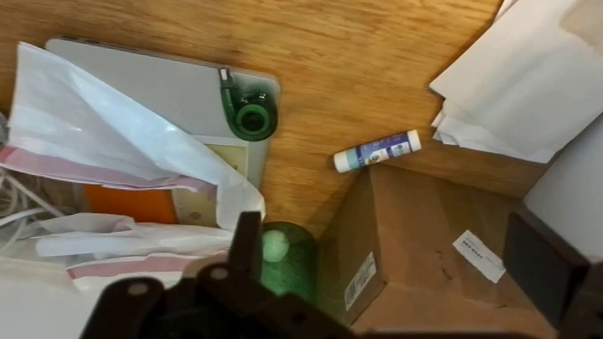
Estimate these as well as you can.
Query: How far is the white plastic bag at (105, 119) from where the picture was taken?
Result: About 17.5 in from the camera.
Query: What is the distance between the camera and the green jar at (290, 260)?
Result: About 23.6 in.
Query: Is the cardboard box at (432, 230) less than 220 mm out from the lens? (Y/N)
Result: N
